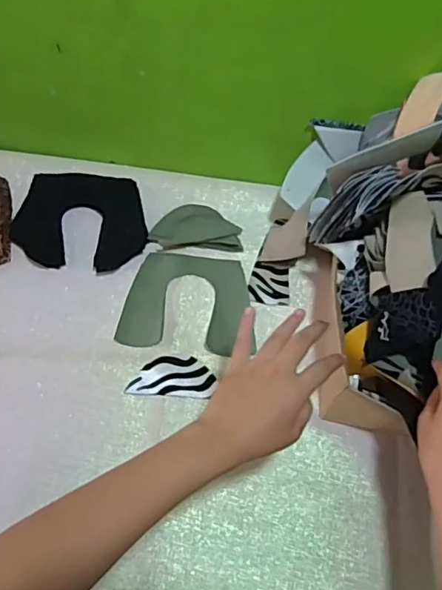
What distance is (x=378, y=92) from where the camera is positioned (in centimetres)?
58.5

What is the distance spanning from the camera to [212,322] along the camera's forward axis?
0.638 metres

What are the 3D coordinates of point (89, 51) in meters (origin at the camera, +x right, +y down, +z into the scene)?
(-0.139, -0.255, 0.580)

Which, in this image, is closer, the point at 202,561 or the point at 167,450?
the point at 167,450

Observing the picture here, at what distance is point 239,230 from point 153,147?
0.149 m

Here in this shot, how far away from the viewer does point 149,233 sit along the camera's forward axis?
26.55 inches

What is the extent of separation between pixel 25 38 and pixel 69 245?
0.742 ft

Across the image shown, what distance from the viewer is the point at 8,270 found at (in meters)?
0.651

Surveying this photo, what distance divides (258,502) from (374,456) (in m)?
0.136

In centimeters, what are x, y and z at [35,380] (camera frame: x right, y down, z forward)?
(-21.0, 9.8, 59.7)

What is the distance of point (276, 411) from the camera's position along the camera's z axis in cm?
41.5

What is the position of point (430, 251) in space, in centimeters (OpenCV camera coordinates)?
(19.6, -3.9, 51.4)

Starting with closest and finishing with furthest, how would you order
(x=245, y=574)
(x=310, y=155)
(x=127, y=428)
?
1. (x=245, y=574)
2. (x=127, y=428)
3. (x=310, y=155)

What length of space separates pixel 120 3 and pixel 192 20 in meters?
0.071

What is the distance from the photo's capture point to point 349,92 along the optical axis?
58.8 centimetres

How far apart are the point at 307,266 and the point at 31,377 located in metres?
0.359

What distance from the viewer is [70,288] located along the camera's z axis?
645 mm

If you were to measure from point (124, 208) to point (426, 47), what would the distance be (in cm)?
36.8

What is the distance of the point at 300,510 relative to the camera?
1.823ft

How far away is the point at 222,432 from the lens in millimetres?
397

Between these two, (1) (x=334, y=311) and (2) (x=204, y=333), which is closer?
(1) (x=334, y=311)

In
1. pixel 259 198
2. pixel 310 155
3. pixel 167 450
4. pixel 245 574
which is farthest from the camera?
pixel 259 198

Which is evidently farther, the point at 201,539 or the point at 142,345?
the point at 142,345
